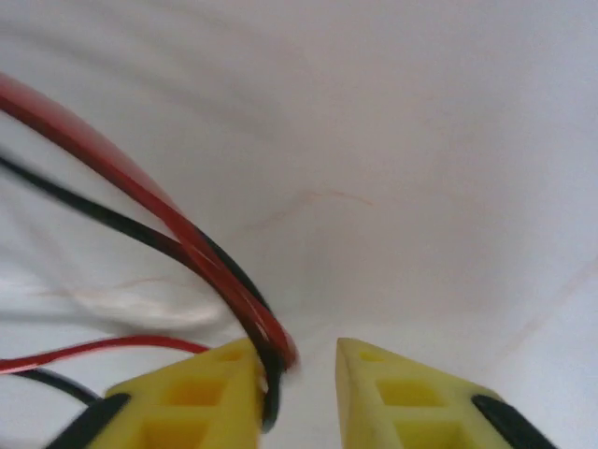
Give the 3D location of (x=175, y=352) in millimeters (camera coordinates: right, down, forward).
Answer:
(-39, 41, 117)

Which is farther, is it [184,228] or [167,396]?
[184,228]

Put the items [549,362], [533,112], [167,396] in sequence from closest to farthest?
[167,396] → [533,112] → [549,362]

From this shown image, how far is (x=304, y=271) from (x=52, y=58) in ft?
0.29

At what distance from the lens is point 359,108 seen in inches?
4.21

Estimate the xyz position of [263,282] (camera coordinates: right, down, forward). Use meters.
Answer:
(-0.011, 0.018, 0.116)

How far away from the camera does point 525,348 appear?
0.14 m

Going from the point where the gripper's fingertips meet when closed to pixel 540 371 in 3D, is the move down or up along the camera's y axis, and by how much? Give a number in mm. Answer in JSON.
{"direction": "down", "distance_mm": 27}

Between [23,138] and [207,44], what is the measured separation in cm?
5.3

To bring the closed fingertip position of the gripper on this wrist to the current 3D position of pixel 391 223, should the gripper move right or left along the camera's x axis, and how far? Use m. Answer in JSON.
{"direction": "right", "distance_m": 0.029}

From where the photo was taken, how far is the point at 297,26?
9.8 cm

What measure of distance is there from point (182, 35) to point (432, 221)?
9.2cm

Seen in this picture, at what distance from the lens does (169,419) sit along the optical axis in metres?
0.06

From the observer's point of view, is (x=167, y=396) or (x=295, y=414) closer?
(x=167, y=396)

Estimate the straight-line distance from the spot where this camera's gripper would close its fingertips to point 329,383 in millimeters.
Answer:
45

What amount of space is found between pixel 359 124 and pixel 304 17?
3.3 centimetres

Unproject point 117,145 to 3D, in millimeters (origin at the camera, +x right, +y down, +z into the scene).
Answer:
(-48, -21, 98)

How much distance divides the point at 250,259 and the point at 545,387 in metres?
0.14

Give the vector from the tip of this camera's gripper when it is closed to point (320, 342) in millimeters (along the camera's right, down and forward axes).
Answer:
(6, 7, 32)

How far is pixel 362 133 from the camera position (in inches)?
4.29

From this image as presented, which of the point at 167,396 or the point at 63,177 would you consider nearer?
the point at 167,396

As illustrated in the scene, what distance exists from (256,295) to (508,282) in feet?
0.30

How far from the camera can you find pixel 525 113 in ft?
0.38

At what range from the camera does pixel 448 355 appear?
0.14 meters

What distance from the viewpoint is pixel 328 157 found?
0.11m

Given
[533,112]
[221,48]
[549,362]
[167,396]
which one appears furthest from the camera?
[549,362]

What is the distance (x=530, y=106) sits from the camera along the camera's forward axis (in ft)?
0.38
